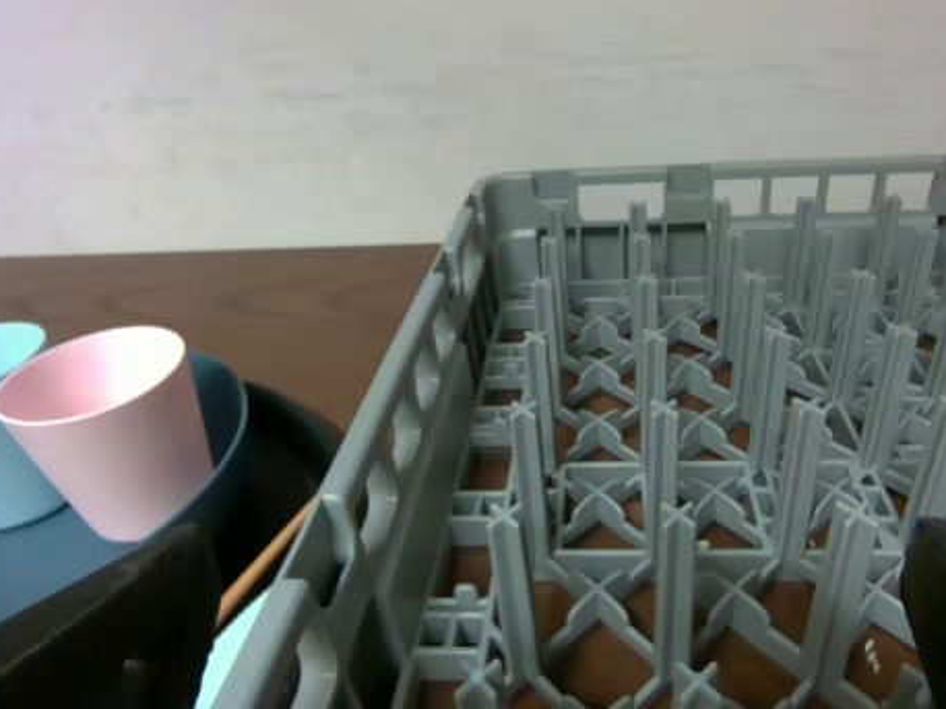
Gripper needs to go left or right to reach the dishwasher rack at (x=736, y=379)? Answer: Right.
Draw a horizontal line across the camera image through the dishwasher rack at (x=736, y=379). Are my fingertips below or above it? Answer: Below.
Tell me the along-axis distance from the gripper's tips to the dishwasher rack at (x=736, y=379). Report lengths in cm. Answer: 25.7 centimeters.
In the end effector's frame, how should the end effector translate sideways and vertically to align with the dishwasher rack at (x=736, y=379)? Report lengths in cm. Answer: Right 9.5 centimeters / down 10.6 centimeters.
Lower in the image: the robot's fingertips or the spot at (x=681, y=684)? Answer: The spot at (x=681, y=684).
